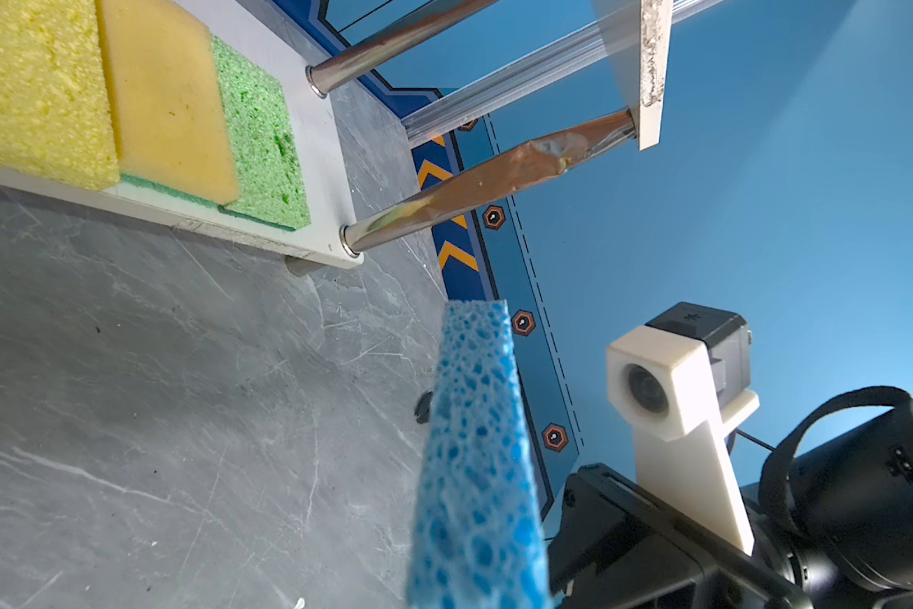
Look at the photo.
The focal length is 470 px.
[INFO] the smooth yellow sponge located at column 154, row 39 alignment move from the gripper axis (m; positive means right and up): -0.180, 0.090
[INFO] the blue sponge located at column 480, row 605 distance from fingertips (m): 0.042
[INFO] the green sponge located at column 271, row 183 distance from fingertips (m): 0.301
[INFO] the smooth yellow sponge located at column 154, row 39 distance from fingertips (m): 0.312
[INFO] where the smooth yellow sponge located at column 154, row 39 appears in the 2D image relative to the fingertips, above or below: above
